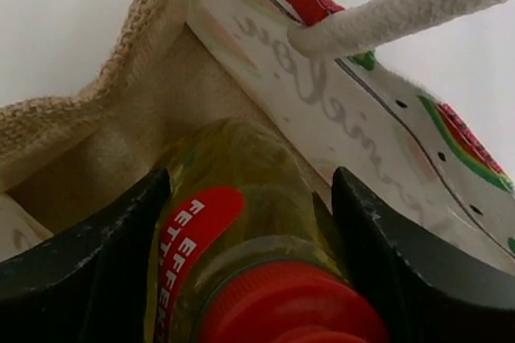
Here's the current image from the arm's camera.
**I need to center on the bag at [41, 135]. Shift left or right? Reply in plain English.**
Pretty sure it's left.

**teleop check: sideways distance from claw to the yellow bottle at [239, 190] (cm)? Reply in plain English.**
Roughly 0.2 cm to the left.

